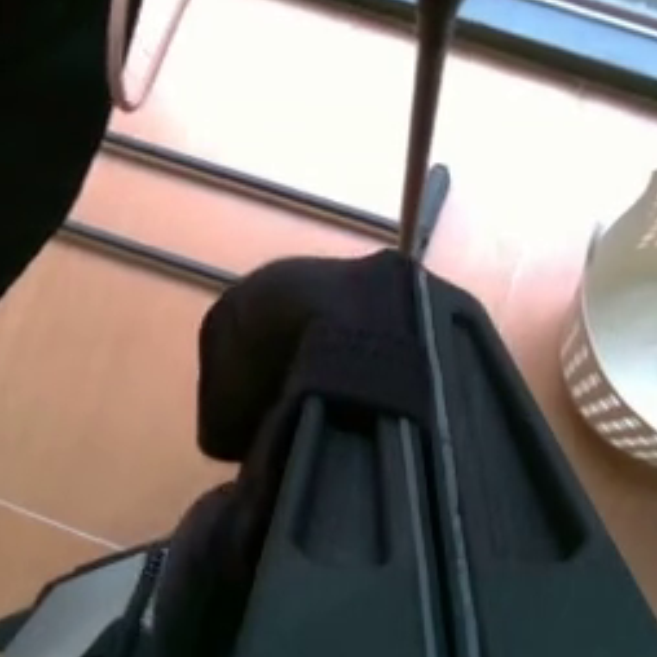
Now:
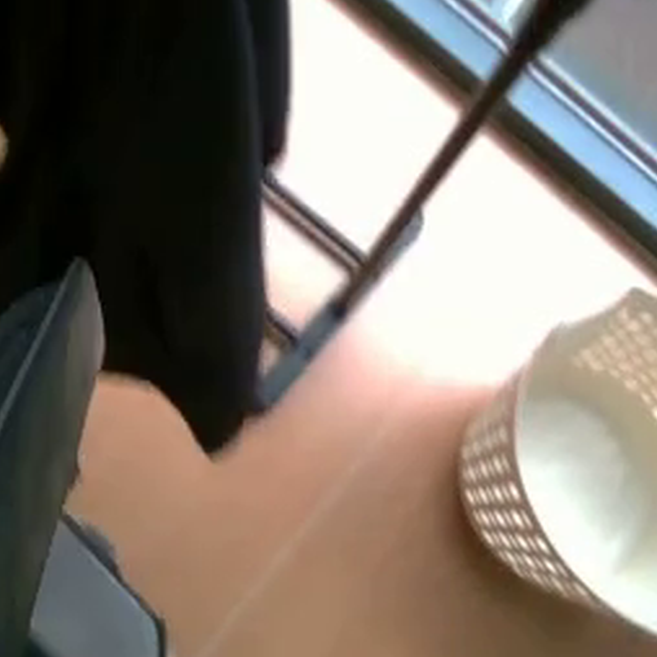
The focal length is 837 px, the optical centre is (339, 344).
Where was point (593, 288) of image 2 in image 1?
[637, 165]
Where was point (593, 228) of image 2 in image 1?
[616, 107]
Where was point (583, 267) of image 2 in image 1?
[619, 149]
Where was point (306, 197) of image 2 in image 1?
[332, 194]
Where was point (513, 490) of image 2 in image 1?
[613, 398]
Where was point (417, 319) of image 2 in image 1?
[477, 264]
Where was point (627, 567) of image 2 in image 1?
out of view
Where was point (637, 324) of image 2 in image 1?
out of view
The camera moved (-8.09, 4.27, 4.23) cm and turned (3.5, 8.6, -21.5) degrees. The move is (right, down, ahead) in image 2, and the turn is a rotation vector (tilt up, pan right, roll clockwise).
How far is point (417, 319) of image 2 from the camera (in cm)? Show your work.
In image 1: (477, 264)
Lens distortion: small
Corrected for the turn = (477, 264) rotated by (-3.5, -8.6, 21.5) degrees = (363, 347)
Shift in x = 363 - 417 = -54 px
Pixels from centre = 363 - 339 = 24 px
Depth = (focal length * move right - pixels from centre * move ahead) / shift = (837 * (-8.09) - 24 * 4.23) / (-54) = (-6771.33 - 101.52) / (-54) = -6872.85 / (-54) = 127.3 cm
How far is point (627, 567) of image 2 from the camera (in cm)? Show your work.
In image 1: out of view, so can't triangulate
Depth by eye: about 122.3 cm
